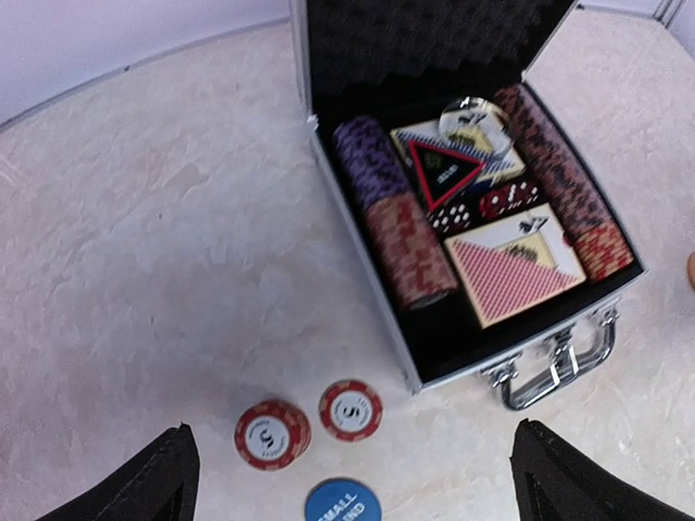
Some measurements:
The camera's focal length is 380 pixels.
Does the camera see pixel 254,87 from a shorter distance than the open case @ 424,43?
a. Yes
b. No
Answer: b.
the table @ 163,271 vs the blue button @ 342,505, which is further away
a. the blue button
b. the table
Answer: b.
What's the distance to pixel 457,314 from the camera position?
a. 9.3 centimeters
b. 23.6 centimeters
c. 5.8 centimeters
d. 14.8 centimeters
Answer: b.
How much distance separates the camera from pixel 238,293?
a. 26.4 centimeters
b. 10.8 centimeters
c. 16.9 centimeters
d. 41.3 centimeters
Answer: a.
Could you estimate how far pixel 63,79 is from the camera?
a. 35.0 centimeters
b. 67.2 centimeters
Answer: a.
